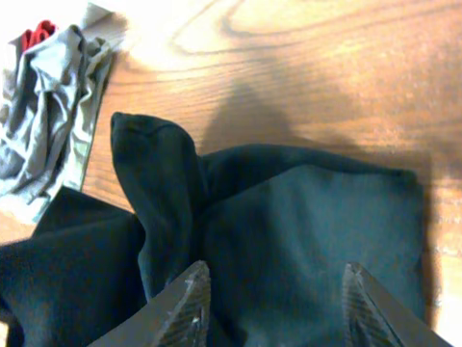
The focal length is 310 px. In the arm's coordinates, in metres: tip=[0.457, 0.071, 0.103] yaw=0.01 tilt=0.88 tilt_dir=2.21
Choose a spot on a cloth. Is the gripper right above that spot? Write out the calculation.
Cloth: at (37, 162)
Spot straight below the gripper: (380, 271)
Offset right in the image: about -0.425 m
Offset up in the image: about 0.118 m
Image right, in the arm's axes = (cos(yaw), sin(yaw)) = (cos(0.01), sin(0.01)) = (1.000, 0.010)
Image up, in the arm's axes = (-sin(yaw), cos(yaw)) = (-0.010, 1.000)
Move = offset right * image right + offset up * image up = -0.425 * (1.000, 0.010) + 0.118 * (-0.010, 1.000) = (-0.426, 0.114) m
Goal = tip + move = (0.457, 0.071) + (-0.426, 0.114) = (0.031, 0.185) m
Length of the move = sqrt((-0.426)^2 + 0.114^2) = 0.441 m
Lined up (within 0.02 m)? 0.441 >= 0.02, so no
